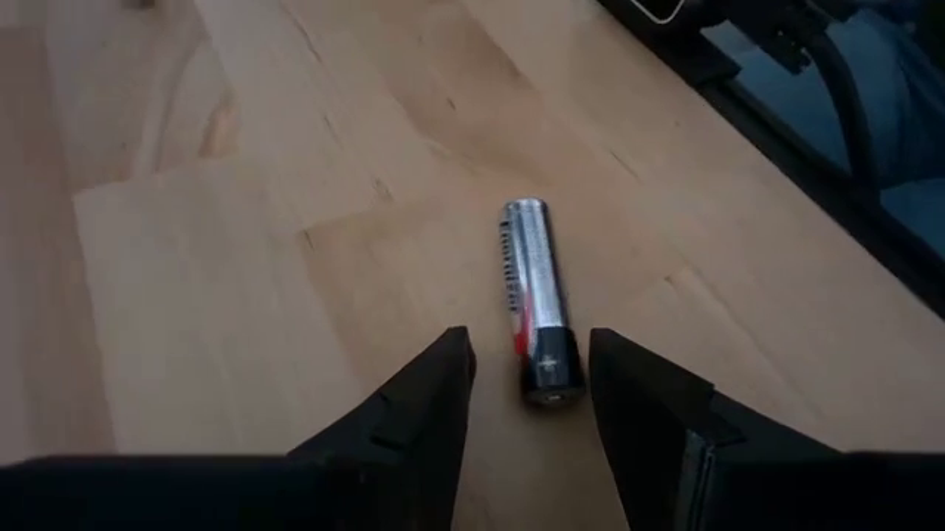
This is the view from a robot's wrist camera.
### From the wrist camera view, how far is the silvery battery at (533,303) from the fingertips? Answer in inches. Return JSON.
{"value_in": 0.5}

